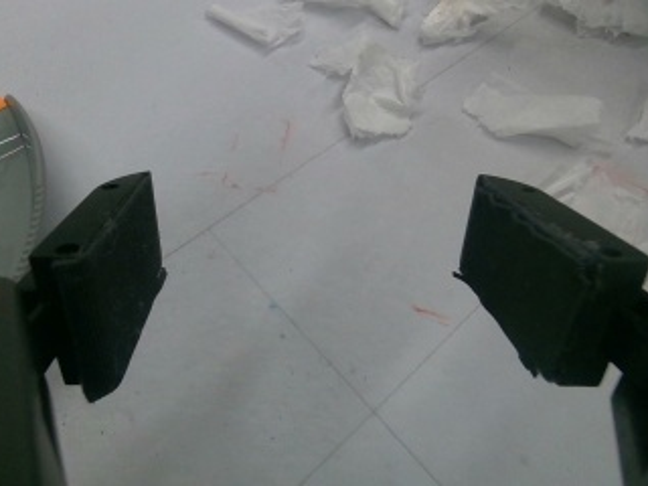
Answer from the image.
Under 100 millimetres from the camera, pixel [608, 217]?
(A) No
(B) Yes
=> (A) No
For the log: distance between pixel [642, 298] and pixel [138, 112]?
(A) 298 millimetres
(B) 140 millimetres
(C) 204 millimetres
(D) 434 millimetres
=> (C) 204 millimetres
how far away is pixel [75, 45] from the camera in this shot
(A) 1138 millimetres
(B) 226 millimetres
(C) 663 millimetres
(D) 387 millimetres
=> (B) 226 millimetres
Hey, which is nearer the camera, pixel [642, 298] or pixel [561, 146]?
(A) pixel [561, 146]
(B) pixel [642, 298]
=> (B) pixel [642, 298]
